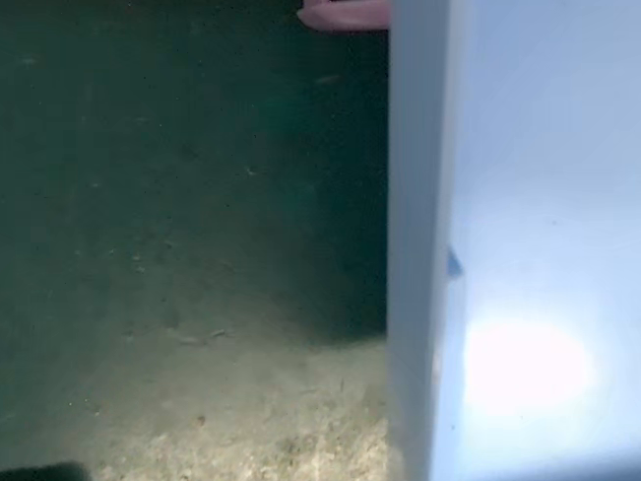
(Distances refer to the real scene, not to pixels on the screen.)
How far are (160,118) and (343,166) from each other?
4.8 centimetres

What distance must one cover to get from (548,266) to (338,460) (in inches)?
3.70

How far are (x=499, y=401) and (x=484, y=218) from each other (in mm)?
43

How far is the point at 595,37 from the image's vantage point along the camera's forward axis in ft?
0.410

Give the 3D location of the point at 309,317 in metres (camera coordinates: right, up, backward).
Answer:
(-0.002, -0.020, -0.192)

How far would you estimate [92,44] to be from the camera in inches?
6.64

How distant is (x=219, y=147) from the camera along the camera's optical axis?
0.586 feet

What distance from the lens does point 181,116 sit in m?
0.175

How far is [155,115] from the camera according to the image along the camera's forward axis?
175 mm

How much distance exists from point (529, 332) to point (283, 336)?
2.88 inches

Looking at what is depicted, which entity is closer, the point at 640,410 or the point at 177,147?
the point at 640,410

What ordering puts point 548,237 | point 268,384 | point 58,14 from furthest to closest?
point 268,384 → point 58,14 → point 548,237

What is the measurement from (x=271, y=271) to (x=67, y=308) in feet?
0.170

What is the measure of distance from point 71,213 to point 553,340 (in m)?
0.122

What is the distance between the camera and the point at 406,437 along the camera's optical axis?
0.095 metres

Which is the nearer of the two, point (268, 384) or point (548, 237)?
point (548, 237)

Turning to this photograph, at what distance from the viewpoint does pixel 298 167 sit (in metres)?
0.182

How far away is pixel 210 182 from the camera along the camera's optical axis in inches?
7.10

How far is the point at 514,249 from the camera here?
5.50 inches

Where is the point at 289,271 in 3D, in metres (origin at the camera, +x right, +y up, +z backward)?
(-0.007, -0.007, -0.189)

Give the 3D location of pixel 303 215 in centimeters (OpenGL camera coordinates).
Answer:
(-0.4, 0.7, -18.5)

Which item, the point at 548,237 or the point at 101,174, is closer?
the point at 548,237

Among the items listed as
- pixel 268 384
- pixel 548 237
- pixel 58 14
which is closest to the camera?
pixel 548 237
